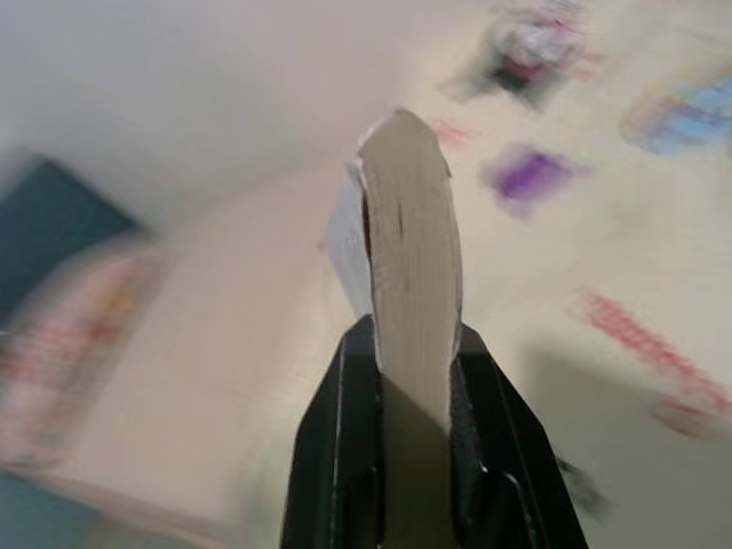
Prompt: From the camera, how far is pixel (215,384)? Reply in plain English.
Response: The camera depth at pixel (215,384) is 847 millimetres.

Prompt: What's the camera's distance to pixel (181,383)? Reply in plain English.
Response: Judging by eye, pixel (181,383) is 908 millimetres from the camera.

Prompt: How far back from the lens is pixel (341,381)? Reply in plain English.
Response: In this image, the depth of pixel (341,381) is roughly 77 millimetres.

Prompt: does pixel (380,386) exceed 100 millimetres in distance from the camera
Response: No.

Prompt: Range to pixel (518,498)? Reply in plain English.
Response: The range from the camera to pixel (518,498) is 63 millimetres.

